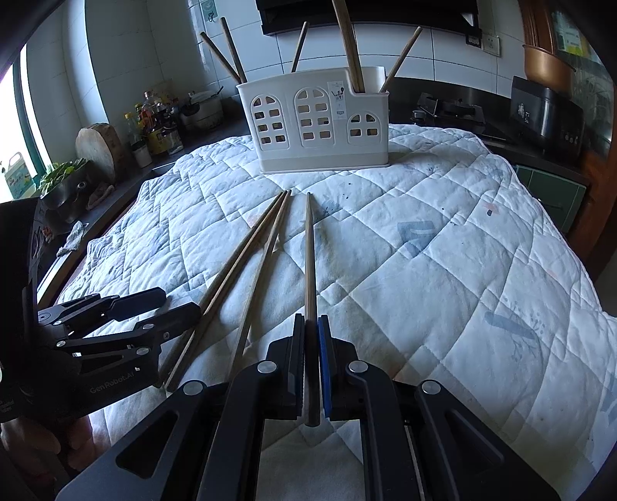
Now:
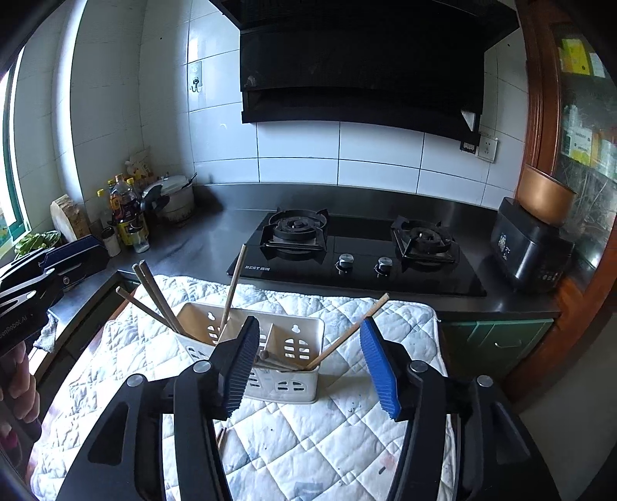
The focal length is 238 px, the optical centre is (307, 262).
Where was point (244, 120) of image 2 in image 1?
[265, 32]
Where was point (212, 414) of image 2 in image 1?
on the gripper
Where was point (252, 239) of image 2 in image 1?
hidden
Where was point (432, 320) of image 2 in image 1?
[475, 138]
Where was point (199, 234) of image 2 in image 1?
[233, 127]
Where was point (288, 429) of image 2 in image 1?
[368, 182]
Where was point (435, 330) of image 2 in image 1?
[480, 142]
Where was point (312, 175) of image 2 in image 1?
hidden
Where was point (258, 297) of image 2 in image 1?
hidden
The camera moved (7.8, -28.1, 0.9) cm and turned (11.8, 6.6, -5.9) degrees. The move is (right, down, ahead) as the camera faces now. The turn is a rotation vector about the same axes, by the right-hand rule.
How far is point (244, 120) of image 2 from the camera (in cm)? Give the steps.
Match in image 1: (265, 32)
Lens distortion: too large to triangulate
Estimated depth ≈ 76.4 cm
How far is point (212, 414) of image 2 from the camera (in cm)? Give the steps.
Match in image 1: it moves with the camera, so can't triangulate
Estimated depth ≈ 6.2 cm
